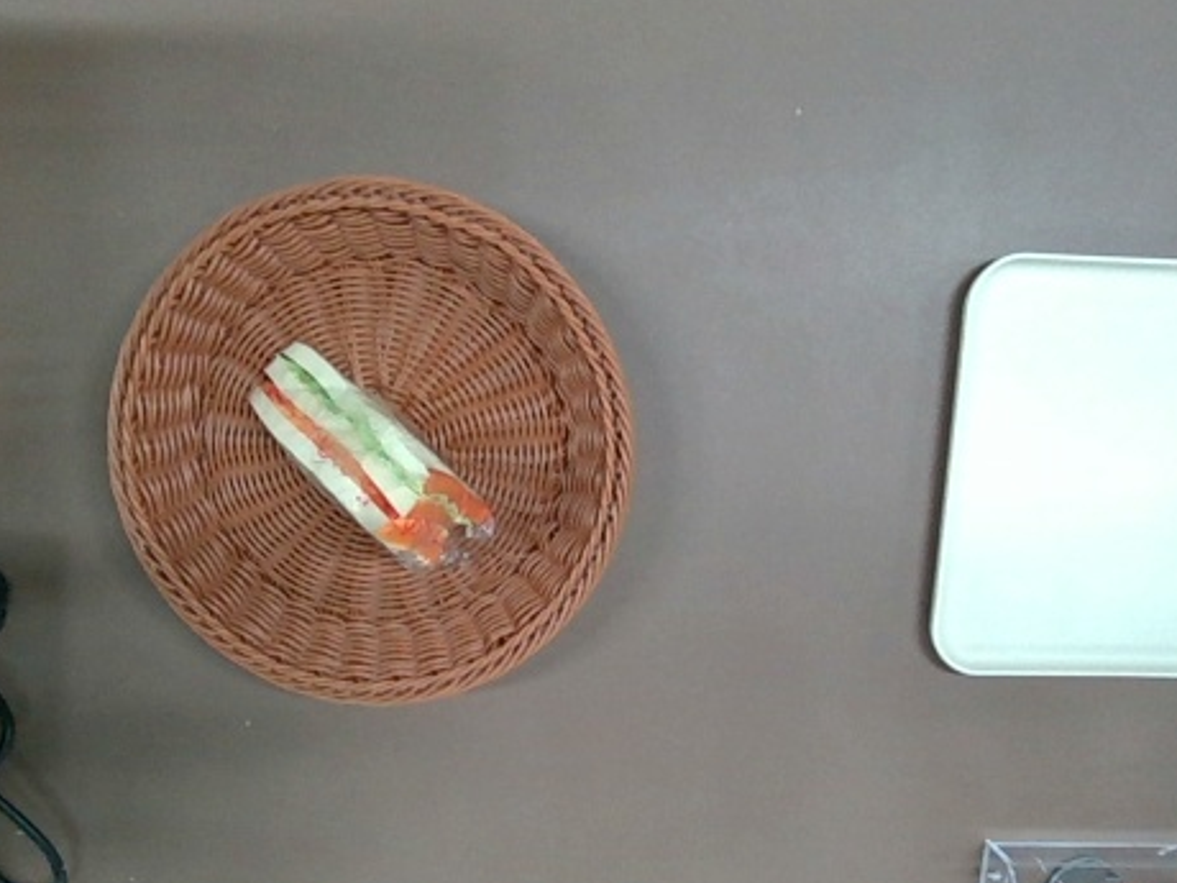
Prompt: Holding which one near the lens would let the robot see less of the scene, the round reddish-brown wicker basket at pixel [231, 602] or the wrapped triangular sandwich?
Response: the round reddish-brown wicker basket

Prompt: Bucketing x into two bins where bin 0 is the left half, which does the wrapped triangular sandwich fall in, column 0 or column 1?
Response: column 0

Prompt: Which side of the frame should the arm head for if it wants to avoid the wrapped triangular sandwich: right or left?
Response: right

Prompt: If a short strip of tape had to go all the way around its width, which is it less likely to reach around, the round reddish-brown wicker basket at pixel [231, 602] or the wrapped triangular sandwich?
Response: the round reddish-brown wicker basket

